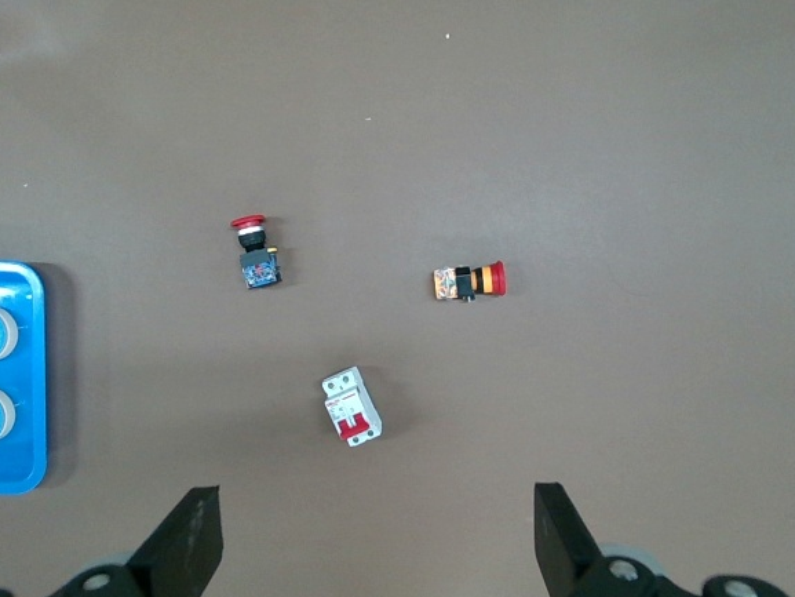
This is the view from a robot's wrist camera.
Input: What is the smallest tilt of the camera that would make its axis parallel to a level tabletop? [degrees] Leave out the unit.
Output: 86
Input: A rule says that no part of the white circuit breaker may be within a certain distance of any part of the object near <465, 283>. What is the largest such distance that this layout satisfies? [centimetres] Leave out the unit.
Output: 11.5
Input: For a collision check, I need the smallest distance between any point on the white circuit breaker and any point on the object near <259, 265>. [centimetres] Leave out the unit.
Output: 11.7
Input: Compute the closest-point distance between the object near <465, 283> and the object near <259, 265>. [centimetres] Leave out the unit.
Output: 17.2
